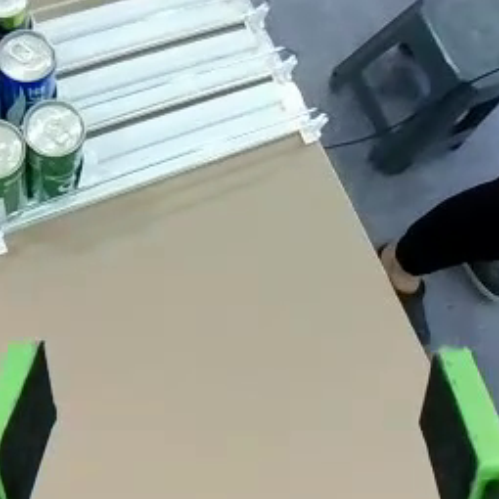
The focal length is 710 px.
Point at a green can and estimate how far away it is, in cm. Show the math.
Location: (55, 130)
Endpoints: (28, 150), (83, 150)
Apparent size = 83 - 28 = 55 px
Physical size ≈ 4.5 cm
Distance = focal length · physical size / apparent size = 710 · 4.5 / 55 = 58.1 cm
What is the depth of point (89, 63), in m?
0.752
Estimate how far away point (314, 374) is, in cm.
68.9
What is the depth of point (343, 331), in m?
0.713
